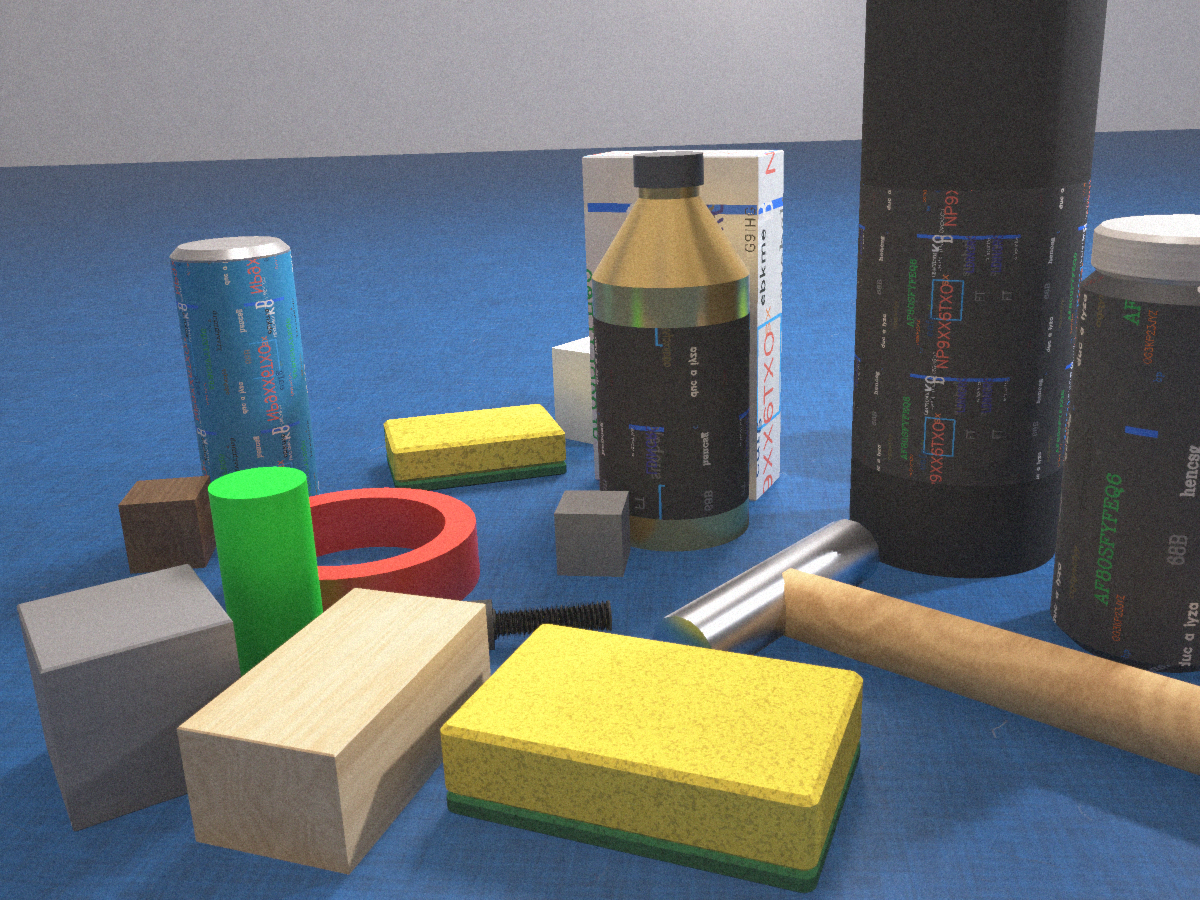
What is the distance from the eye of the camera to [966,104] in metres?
0.412

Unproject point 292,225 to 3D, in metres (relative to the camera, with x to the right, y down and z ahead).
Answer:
(-0.477, -0.348, 1.772)

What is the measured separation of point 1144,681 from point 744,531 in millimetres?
210

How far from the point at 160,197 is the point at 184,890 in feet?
7.487

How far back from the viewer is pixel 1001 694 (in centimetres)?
35.8

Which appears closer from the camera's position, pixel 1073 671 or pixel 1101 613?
pixel 1073 671

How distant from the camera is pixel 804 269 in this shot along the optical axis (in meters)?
1.204

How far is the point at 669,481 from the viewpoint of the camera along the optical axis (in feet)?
1.619

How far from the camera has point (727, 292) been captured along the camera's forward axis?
18.74 inches

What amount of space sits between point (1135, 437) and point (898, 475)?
113 mm

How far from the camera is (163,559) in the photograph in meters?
0.502

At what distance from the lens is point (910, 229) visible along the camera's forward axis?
0.436 metres

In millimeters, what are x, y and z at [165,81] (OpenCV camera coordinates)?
(-1335, -1132, 3513)

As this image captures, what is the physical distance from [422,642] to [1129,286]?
9.75 inches

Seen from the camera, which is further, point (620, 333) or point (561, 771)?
point (620, 333)

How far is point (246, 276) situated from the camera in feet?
1.653

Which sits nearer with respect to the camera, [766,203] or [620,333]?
[620,333]
